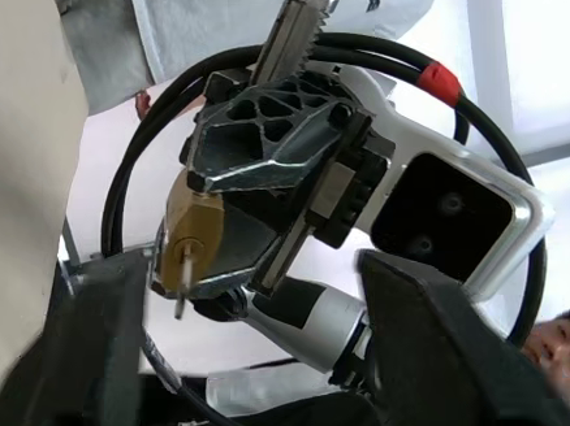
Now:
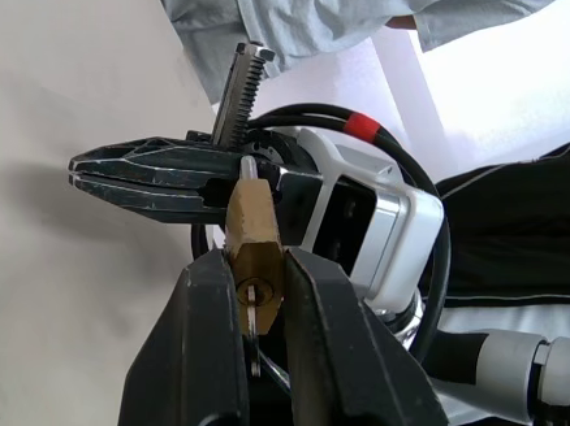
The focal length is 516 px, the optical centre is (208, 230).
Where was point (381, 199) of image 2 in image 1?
moved
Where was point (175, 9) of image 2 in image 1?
out of view
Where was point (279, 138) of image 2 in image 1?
moved
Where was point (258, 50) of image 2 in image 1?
moved
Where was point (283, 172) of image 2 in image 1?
moved
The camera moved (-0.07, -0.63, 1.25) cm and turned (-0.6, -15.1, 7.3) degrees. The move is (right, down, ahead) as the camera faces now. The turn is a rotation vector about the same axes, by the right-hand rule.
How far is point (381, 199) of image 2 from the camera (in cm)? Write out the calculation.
Match in image 1: it moved, so can't triangulate
Depth by eye ≈ 16.9 cm
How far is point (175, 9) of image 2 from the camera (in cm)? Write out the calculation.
Match in image 1: out of view, so can't triangulate
Depth by eye ≈ 64.9 cm
